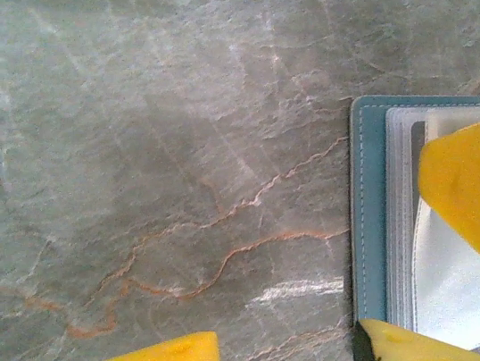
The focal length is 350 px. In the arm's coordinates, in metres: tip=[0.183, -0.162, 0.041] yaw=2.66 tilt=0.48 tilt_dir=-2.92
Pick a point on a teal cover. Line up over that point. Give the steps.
Teal cover: at (368, 207)
Going straight down, the gripper lands at: (251, 293)
Gap right in the image ≈ 0.046 m
Gap up in the image ≈ 0.028 m
Image right, in the arm's axes = (cos(yaw), sin(yaw)) = (cos(2.66), sin(2.66)) = (-0.886, 0.463)
Image up, in the arm's axes = (-sin(yaw), cos(yaw)) = (-0.463, -0.886)
Move = gap right × image right + gap up × image up = 0.046 × (-0.886, 0.463) + 0.028 × (-0.463, -0.886) = (-0.054, -0.004) m
Target = tip + move = (0.183, -0.162) + (-0.054, -0.004) = (0.129, -0.166) m
Distance to move = √((-0.054)² + (-0.004)²) = 0.054 m
Lined up before moving (within 0.02 m)? 0.054 ≥ 0.02, so no
